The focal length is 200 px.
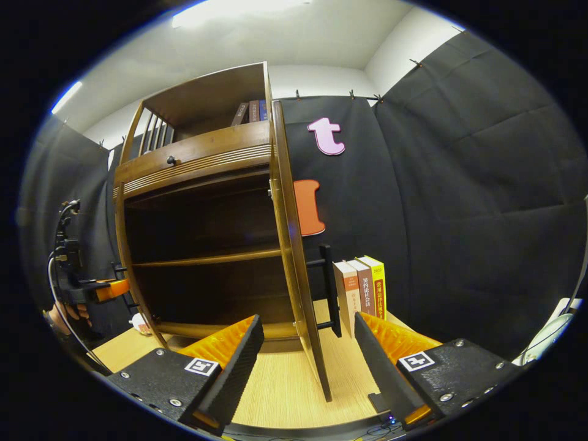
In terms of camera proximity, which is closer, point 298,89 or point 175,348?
point 175,348

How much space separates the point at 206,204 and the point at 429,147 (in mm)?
1156

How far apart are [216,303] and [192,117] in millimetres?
1133

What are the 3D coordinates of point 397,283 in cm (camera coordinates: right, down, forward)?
(60.4, 42.1, 96.9)

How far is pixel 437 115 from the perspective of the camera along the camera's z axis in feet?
2.030

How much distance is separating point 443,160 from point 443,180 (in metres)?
0.112

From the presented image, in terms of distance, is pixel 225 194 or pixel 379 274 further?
pixel 225 194

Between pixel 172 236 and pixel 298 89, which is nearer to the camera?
pixel 172 236

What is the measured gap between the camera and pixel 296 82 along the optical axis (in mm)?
1173

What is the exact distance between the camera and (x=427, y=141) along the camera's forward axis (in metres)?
0.745

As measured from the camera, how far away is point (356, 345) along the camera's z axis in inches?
18.20

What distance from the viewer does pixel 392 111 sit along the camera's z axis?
95.7 centimetres

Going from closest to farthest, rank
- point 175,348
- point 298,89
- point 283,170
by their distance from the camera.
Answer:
1. point 283,170
2. point 175,348
3. point 298,89

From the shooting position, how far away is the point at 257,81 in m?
0.650

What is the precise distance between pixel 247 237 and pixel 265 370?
626 mm

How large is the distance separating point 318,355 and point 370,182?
1052mm

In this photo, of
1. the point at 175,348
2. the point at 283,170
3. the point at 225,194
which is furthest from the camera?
the point at 225,194

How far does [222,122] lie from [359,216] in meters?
0.963

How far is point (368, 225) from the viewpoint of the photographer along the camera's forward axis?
102.4 cm

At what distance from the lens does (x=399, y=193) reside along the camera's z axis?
3.344 ft

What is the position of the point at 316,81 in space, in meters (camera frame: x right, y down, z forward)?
(0.156, -1.263, 1.177)

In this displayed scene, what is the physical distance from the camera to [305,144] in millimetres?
1071

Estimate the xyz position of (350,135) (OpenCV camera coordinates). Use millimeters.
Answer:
(344, -612, 1081)
